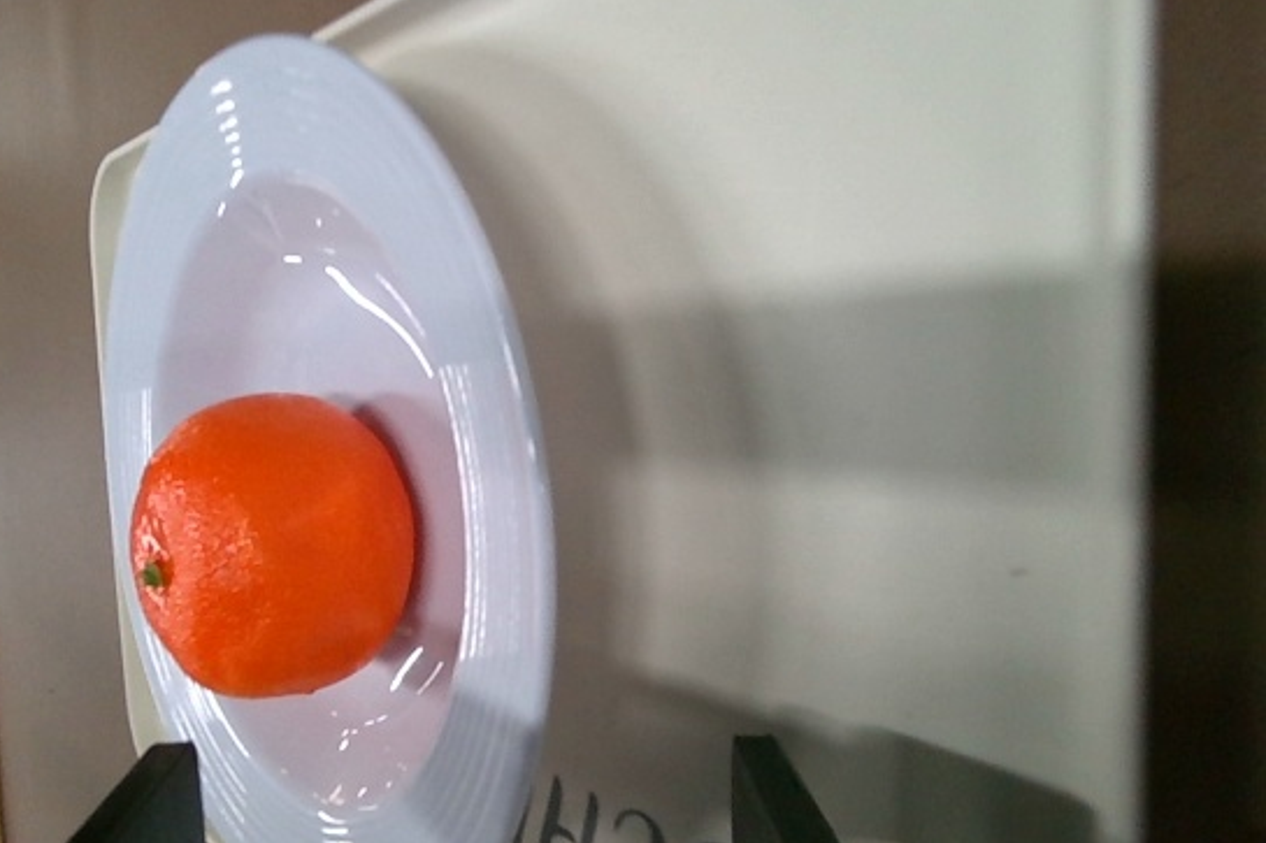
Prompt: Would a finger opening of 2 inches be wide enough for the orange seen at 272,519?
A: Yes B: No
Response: B

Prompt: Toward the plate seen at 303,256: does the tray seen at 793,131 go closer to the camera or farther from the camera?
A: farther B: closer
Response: A

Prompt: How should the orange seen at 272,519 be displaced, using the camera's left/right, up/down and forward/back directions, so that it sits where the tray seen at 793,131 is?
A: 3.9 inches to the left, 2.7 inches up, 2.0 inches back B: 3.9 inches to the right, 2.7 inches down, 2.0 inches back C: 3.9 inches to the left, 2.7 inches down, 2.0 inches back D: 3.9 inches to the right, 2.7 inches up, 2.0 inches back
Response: D

